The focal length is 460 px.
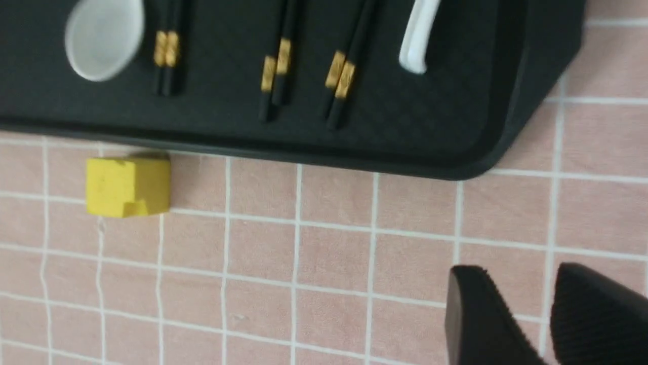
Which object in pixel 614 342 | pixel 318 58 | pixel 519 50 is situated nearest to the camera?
pixel 614 342

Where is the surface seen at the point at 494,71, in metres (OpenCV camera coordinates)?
(0.096, -0.065, 0.261)

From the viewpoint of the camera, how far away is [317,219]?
0.971ft

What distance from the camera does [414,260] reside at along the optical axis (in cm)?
28.1

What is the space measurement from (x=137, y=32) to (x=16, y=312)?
24.2cm

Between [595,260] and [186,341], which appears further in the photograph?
[186,341]

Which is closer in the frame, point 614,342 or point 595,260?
point 614,342

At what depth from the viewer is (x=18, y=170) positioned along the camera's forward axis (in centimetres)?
35.4

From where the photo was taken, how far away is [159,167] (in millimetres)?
312

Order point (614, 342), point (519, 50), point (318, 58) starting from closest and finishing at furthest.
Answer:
1. point (614, 342)
2. point (519, 50)
3. point (318, 58)

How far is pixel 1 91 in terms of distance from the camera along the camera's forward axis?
1.156 feet

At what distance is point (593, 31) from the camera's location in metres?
0.25

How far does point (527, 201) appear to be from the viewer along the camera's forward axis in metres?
0.26

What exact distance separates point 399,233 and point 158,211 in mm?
161

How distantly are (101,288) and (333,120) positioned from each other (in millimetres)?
215

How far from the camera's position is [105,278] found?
1.117ft

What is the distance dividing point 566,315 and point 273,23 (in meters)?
0.24

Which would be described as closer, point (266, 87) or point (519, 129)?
point (519, 129)

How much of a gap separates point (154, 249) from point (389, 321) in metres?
0.17

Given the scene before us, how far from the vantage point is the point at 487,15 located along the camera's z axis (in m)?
0.26

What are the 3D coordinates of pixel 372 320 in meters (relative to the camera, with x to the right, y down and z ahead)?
(0.031, 0.085, 0.291)

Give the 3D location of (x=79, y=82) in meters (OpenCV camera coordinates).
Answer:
(-0.178, -0.075, 0.334)

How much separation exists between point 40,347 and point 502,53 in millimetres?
394
